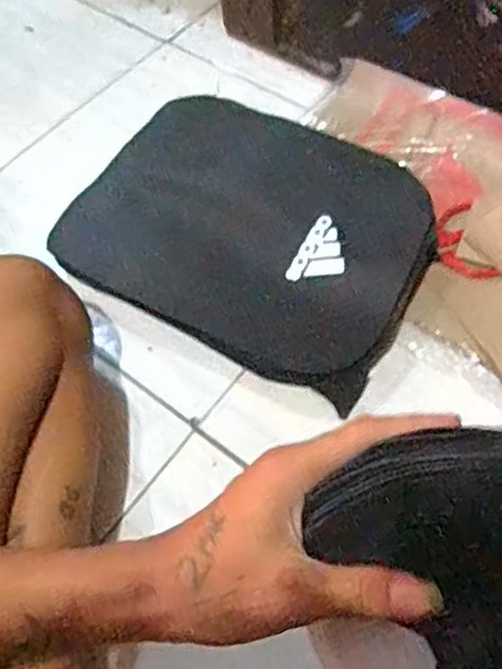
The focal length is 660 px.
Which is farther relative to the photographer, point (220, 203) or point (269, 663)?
point (220, 203)

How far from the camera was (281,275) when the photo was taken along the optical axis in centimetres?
66.2

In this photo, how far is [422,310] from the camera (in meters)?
0.658

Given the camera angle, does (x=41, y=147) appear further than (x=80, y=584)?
Yes

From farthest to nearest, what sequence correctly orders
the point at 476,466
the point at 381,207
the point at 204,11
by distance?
the point at 204,11
the point at 381,207
the point at 476,466

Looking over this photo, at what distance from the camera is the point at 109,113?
0.852 metres

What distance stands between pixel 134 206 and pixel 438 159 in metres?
0.349

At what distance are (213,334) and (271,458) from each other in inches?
13.77

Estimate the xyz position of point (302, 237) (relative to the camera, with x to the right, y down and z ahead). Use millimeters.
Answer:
(53, -102, 673)

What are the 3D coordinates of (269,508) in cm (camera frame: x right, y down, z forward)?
(0.9, 7.7, 31.4)

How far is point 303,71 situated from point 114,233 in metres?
0.377

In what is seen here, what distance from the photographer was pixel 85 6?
96.2 cm

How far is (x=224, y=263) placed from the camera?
26.97 inches

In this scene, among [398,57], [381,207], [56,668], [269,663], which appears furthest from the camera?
[398,57]

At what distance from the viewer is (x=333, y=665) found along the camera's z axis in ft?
1.863

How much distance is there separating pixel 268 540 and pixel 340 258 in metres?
0.391

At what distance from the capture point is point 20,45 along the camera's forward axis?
92.4 centimetres

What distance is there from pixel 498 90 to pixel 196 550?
2.030 feet

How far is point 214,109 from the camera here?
0.763m

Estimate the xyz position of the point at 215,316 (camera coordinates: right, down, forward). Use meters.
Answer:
(-0.035, -0.020, 0.671)

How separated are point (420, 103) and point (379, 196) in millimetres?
169

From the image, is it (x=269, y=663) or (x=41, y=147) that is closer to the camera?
(x=269, y=663)

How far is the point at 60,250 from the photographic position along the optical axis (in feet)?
2.255
